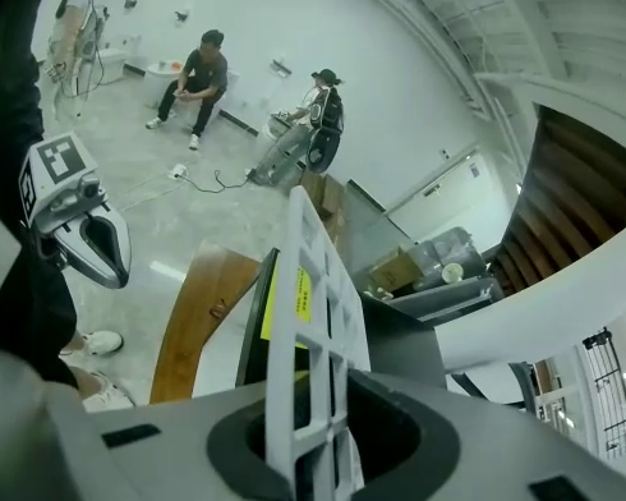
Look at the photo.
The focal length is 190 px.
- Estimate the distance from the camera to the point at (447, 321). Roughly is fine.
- 897 millimeters.
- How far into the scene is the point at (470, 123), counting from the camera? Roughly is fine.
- 2103 millimeters.
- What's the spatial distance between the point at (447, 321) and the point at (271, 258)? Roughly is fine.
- 1153 millimeters.
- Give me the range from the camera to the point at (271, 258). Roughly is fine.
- 180 millimeters.
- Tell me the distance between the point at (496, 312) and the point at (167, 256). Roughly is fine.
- 2096 millimeters.
